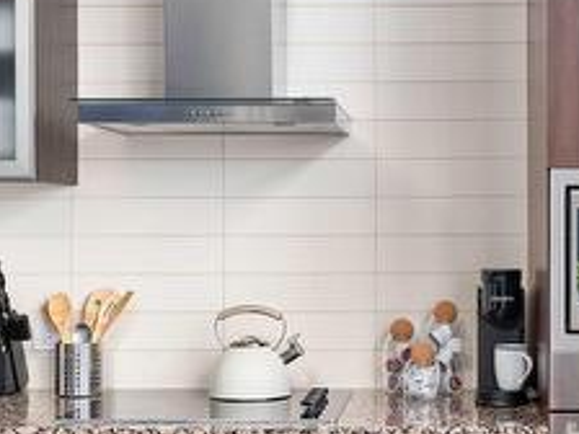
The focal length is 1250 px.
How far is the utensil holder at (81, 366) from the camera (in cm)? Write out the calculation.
Opposite edges: (78, 342), (78, 398)
Real size across the line of sight ≈ 13.9 cm
Size in pixels = 398 - 342 = 56 px
Distance = focal length · real size / size in pixels = 1250 · 13.9 / 56 = 310.3 cm
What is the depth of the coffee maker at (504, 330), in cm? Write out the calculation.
Opposite edges: (502, 267), (502, 405)
Real size across the line of sight ≈ 32.2 cm
Size in pixels = 405 - 267 = 138 px
Distance = focal length · real size / size in pixels = 1250 · 32.2 / 138 = 291.7 cm
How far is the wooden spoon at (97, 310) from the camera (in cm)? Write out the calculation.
Opposite edges: (116, 289), (86, 326)
Real size across the line of sight ≈ 12.0 cm
Size in pixels = √((116 - 86)² + (326 - 289)²) = 48 px
Distance = focal length · real size / size in pixels = 1250 · 12.0 / 48 = 312.5 cm
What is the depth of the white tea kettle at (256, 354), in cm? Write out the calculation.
Opposite edges: (253, 304), (253, 402)
Real size across the line of sight ≈ 23.5 cm
Size in pixels = 402 - 304 = 98 px
Distance = focal length · real size / size in pixels = 1250 · 23.5 / 98 = 299.7 cm
